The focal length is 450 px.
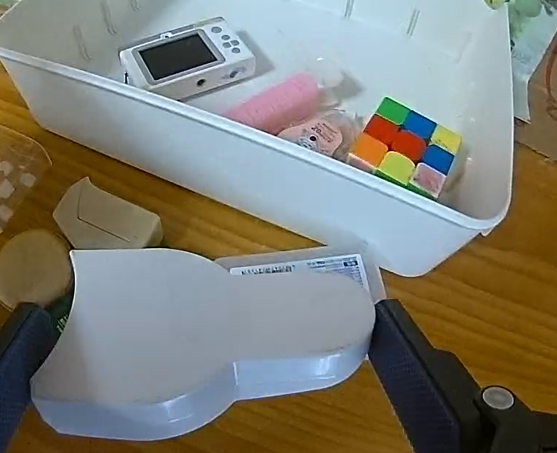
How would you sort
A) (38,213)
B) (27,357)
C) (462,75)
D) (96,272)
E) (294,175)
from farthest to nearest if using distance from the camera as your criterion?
1. (462,75)
2. (38,213)
3. (294,175)
4. (96,272)
5. (27,357)

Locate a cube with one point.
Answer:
(410, 145)

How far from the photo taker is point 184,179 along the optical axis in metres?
0.259

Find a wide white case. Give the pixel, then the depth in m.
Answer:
[196,338], 0.105 m

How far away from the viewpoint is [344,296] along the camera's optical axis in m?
0.118

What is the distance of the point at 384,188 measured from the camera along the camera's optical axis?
0.618 ft

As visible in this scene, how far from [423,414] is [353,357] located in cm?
2.8

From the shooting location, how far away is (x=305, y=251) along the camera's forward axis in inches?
8.97

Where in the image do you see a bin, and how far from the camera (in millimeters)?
(489, 133), 241 millimeters

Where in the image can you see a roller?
[273, 103]

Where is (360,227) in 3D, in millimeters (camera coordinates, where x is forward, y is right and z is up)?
(228, 41, -1)

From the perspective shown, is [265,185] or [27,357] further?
[265,185]

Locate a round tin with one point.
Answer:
(31, 269)

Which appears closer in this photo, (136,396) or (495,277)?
(136,396)

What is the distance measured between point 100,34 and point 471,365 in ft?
1.161

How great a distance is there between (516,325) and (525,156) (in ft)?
0.461

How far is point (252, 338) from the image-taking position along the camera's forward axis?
106 millimetres

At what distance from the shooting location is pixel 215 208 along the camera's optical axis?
0.270m

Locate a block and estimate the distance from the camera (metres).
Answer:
(104,221), 0.231 metres

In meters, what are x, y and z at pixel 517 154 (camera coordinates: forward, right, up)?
(0.320, 0.190, 0.051)

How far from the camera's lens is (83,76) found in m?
0.203

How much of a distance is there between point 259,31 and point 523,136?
0.235 metres

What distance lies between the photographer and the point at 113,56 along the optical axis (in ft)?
1.058
